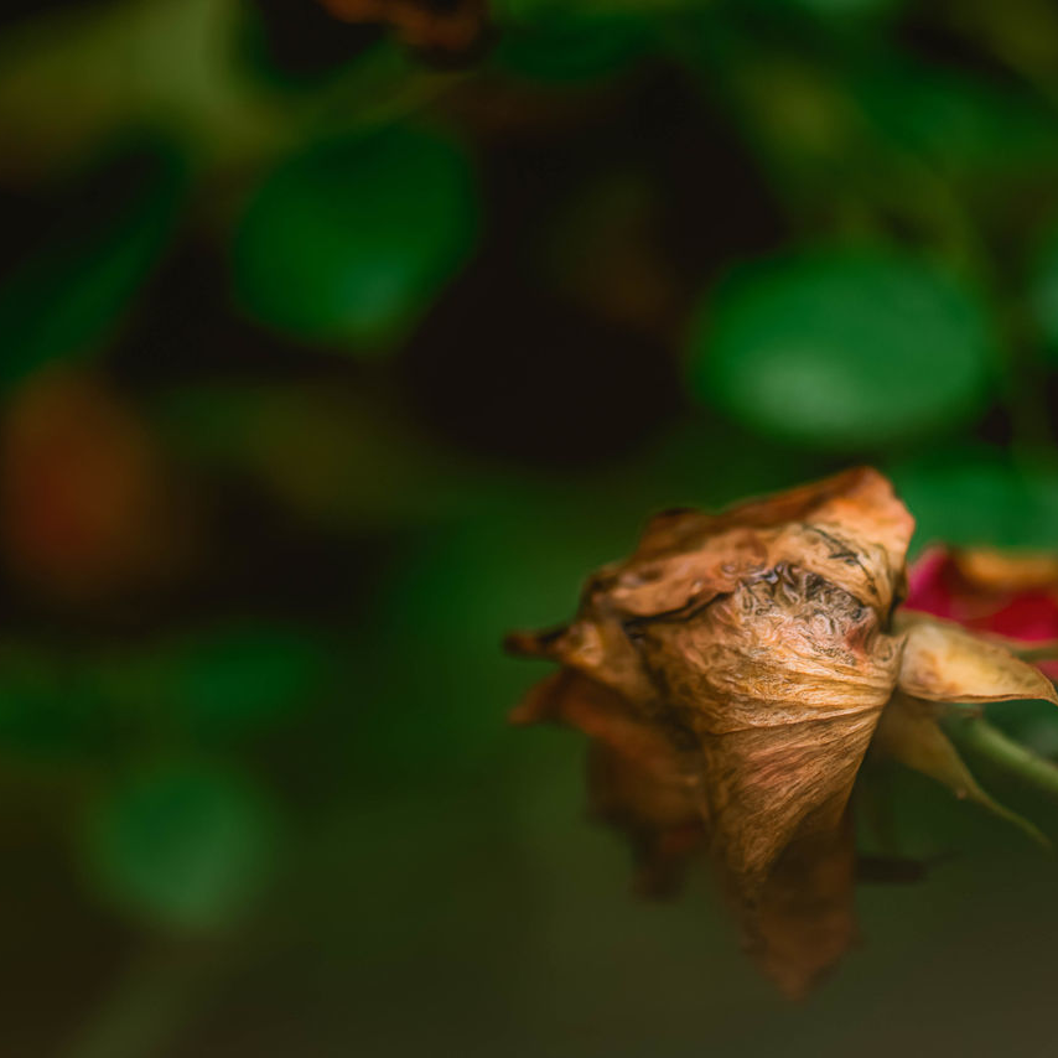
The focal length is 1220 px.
Prompt: To pick up the wilted flower, how wide is it across? Round it. Reply in plain English.
Response: 4 centimeters

Prompt: Of the two, the wilted flower and the curled petal seen at (1026, 610), which is closest to the camera? Reply in plain English.
Response: The nearer one is the wilted flower.

Prompt: What's the z-distance of the brown petal seen at (629, 774) from the camera? Round it. Reply in plain English.
Response: Maybe 11 centimeters.

